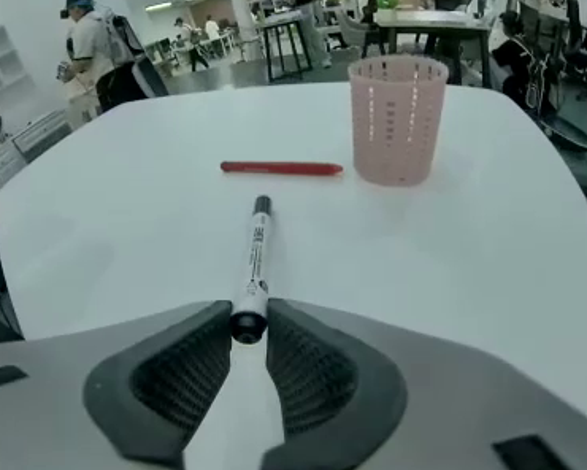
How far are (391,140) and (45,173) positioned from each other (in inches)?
29.30

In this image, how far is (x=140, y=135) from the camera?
421 millimetres

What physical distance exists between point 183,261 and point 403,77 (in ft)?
0.90

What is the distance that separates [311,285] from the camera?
180 mm

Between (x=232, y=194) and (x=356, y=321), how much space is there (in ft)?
0.57

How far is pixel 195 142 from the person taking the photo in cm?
35.0

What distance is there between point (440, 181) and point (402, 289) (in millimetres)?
124

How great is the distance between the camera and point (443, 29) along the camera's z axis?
89.4 centimetres

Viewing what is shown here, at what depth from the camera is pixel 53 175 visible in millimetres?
386

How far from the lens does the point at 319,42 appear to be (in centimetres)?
259.0

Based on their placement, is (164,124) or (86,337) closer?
(86,337)

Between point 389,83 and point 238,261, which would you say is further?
point 238,261

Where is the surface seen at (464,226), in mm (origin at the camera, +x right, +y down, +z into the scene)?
(144, -2, 189)

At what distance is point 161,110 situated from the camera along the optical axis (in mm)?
512

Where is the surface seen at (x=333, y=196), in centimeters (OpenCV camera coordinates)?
(3.9, -3.7, 23.2)

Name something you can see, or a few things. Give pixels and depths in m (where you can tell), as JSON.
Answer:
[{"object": "marker", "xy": [256, 258]}, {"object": "pen holder", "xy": [397, 119], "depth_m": 0.174}]

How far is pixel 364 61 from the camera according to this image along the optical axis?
0.629 feet

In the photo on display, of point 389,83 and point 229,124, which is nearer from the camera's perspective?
point 389,83
